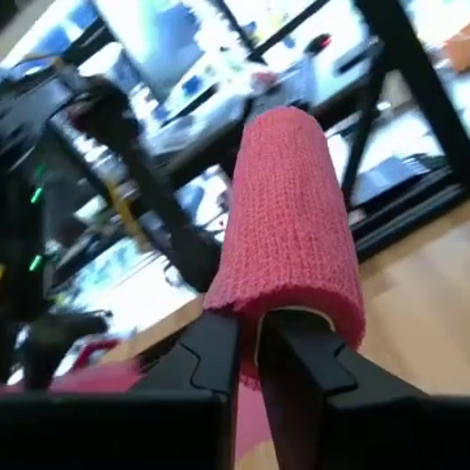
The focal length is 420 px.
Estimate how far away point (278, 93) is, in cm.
106.4
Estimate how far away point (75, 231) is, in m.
2.51
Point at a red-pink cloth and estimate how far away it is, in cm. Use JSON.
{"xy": [287, 263], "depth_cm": 9.5}
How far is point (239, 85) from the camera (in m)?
1.15
